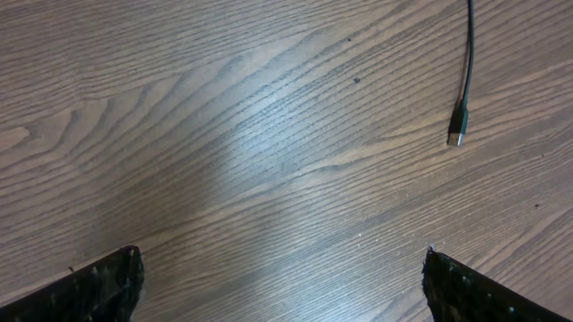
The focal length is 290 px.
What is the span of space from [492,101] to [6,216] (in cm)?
47.7

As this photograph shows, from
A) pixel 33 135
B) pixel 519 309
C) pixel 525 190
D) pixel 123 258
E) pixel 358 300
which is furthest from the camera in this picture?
pixel 525 190

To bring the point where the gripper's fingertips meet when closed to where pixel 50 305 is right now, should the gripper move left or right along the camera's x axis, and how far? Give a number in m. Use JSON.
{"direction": "left", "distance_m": 0.048}

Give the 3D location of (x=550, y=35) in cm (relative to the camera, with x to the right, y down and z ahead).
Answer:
(30.0, -14.5, 33.0)

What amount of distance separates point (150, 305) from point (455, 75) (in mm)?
377

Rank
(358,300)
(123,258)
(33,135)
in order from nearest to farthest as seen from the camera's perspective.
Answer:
(123,258) < (33,135) < (358,300)

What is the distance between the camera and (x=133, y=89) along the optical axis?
250 millimetres

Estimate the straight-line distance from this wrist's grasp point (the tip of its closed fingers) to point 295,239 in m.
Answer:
0.191

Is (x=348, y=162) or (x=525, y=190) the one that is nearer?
(x=348, y=162)

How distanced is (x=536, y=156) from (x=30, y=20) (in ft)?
1.696

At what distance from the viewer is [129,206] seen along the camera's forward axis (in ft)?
0.828

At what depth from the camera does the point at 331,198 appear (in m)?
0.287

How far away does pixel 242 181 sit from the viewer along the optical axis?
0.270 metres

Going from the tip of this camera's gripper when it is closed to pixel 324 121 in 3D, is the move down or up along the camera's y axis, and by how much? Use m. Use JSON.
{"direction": "up", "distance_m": 0.073}

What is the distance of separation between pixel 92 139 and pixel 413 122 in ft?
0.991

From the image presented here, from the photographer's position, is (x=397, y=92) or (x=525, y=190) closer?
(x=397, y=92)

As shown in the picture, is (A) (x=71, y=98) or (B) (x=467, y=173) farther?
(B) (x=467, y=173)

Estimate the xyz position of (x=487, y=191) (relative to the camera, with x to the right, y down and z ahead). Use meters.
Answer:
(0.222, 0.034, 0.320)

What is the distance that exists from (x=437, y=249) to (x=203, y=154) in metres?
0.262

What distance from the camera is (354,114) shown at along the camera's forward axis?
28.9cm

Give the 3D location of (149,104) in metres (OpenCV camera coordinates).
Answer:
(-0.121, -0.050, 0.253)

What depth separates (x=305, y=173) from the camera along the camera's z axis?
0.281 m

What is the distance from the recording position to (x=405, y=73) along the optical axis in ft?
0.977

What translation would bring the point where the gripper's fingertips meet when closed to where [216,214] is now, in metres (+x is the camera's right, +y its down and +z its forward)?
(-0.065, 0.014, 0.171)

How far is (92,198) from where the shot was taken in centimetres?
24.7

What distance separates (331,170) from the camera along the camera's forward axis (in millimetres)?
286

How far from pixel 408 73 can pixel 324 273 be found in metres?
0.220
